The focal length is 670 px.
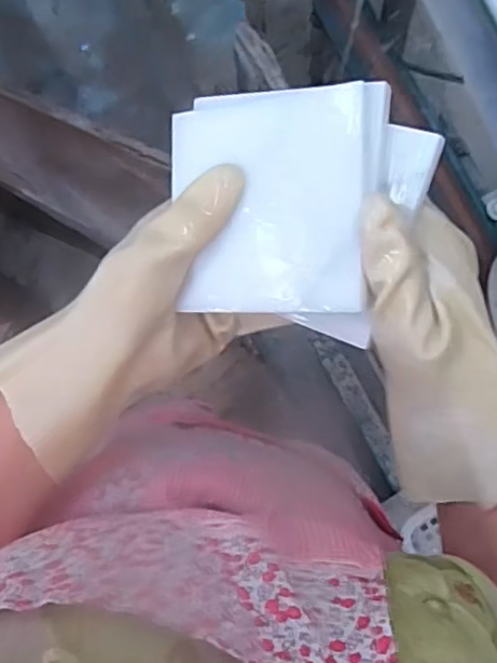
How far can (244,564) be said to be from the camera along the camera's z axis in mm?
241

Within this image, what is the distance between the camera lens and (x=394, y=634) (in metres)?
0.215

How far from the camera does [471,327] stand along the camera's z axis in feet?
0.993

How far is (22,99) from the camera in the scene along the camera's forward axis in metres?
0.653

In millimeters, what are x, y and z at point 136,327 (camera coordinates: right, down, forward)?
(-55, -2, 322)

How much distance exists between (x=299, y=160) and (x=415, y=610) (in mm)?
197

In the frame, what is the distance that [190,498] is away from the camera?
1.138ft

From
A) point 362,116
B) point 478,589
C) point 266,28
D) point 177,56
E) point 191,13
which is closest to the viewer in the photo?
point 478,589

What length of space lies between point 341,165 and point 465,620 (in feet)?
0.624

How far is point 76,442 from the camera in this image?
326mm

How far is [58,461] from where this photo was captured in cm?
32.3

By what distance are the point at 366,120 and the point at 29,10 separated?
120.8cm

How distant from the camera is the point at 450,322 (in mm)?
301

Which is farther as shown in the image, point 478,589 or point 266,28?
point 266,28

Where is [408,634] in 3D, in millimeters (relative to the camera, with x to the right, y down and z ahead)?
(51, 98, 216)

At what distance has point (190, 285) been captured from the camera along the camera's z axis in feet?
1.100

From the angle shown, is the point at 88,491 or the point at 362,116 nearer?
the point at 362,116

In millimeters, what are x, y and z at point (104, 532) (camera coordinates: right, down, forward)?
(-52, 73, 238)

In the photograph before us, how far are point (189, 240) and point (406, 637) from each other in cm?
19.2

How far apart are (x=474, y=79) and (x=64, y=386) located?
46.2 cm

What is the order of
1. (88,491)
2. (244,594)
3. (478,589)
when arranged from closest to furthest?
(244,594)
(478,589)
(88,491)

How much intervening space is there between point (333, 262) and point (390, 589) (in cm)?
14.3

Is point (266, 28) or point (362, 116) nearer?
point (362, 116)
